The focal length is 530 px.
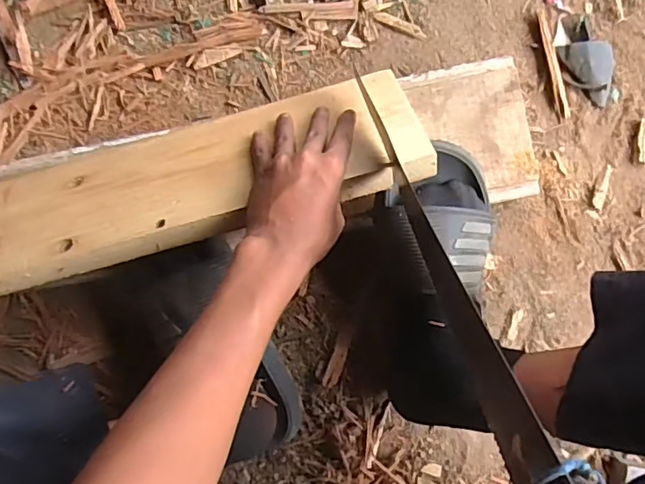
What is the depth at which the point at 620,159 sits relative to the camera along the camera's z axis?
0.58 meters

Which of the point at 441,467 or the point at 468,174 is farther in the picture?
the point at 441,467

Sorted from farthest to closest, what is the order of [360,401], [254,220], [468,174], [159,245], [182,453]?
[360,401], [468,174], [159,245], [254,220], [182,453]

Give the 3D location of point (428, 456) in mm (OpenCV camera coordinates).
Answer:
(111, 224, 558)

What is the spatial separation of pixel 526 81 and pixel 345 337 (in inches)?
13.43

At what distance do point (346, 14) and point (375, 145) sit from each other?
0.24 m

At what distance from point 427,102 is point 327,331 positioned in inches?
10.07

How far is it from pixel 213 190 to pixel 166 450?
0.24 metres

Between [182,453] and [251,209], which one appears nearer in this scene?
[182,453]

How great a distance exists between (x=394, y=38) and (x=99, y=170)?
1.143 ft

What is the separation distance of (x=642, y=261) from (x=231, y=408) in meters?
0.47

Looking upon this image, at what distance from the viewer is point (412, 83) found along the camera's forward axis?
0.53m

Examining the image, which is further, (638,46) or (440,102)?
(638,46)

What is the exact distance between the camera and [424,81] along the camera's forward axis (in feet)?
1.73

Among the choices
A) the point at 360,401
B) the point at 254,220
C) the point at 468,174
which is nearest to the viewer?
the point at 254,220

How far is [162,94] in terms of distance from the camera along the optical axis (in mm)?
595

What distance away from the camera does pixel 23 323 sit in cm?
58.0

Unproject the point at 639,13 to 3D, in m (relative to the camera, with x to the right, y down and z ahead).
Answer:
(0.344, -0.248, 0.585)

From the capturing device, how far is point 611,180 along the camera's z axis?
0.58 meters

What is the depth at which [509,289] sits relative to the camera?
1.876ft

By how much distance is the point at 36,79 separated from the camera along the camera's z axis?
0.59 m

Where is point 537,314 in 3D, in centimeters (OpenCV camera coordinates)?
(22.8, 7.7, 56.9)

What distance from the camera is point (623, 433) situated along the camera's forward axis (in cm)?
36.8
